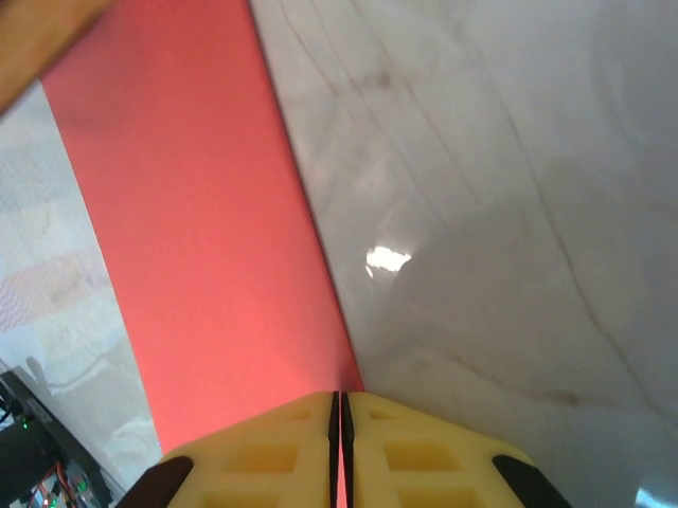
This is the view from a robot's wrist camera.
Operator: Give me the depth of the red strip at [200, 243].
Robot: 0.104 metres
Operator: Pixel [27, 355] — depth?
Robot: 0.339 metres
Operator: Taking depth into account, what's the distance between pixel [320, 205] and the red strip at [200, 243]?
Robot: 0.042 metres
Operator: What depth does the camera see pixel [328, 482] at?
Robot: 0.058 metres
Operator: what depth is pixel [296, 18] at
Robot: 0.064 metres
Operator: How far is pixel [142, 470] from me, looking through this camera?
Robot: 0.245 metres
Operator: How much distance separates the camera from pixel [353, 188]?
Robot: 0.070 metres
